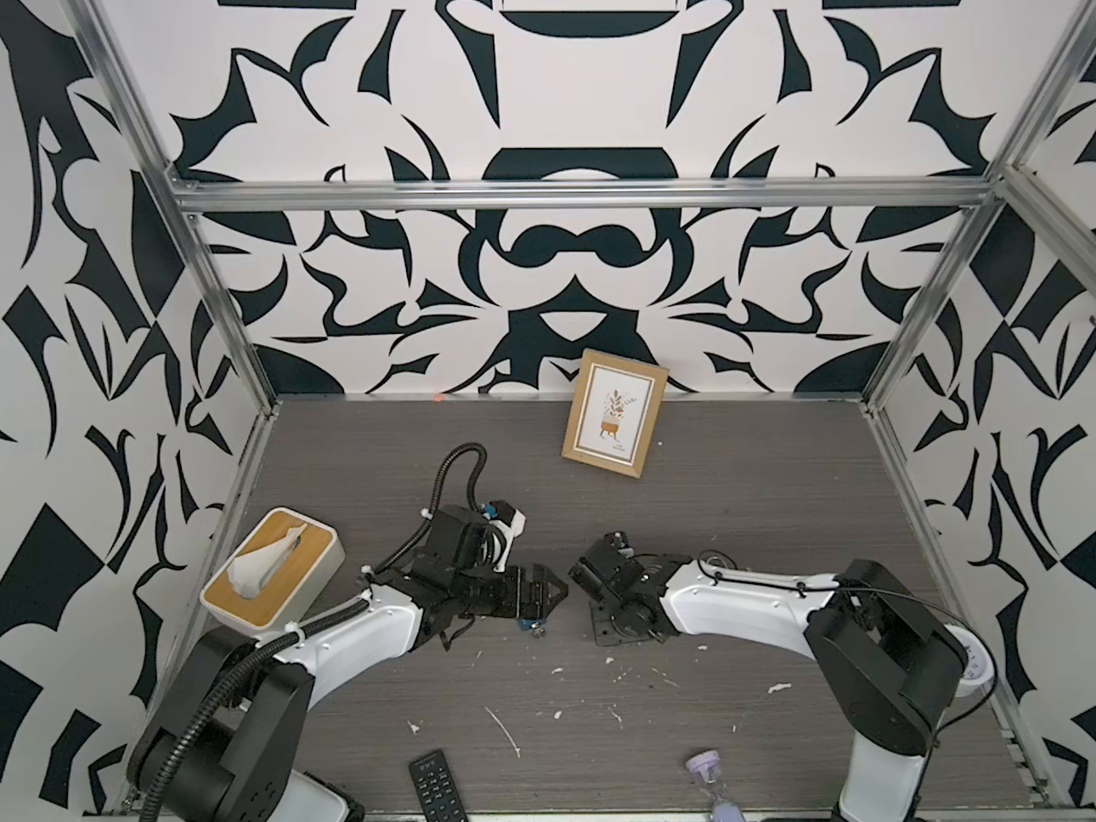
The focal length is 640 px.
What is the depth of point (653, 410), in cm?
106.9
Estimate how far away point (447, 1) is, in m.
0.781
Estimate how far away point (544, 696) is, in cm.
88.4
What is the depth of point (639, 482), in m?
1.119
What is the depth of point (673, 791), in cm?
81.5
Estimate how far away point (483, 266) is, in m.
1.075
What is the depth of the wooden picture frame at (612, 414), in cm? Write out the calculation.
True span ≈ 19.4 cm
Endpoints: (599, 469), (626, 359)
Span in the image = √((626 - 599)² + (469 - 359)²) = 113 px
Depth = focal length × true span / span in the image = 640 × 19.4 / 113 = 109.9 cm
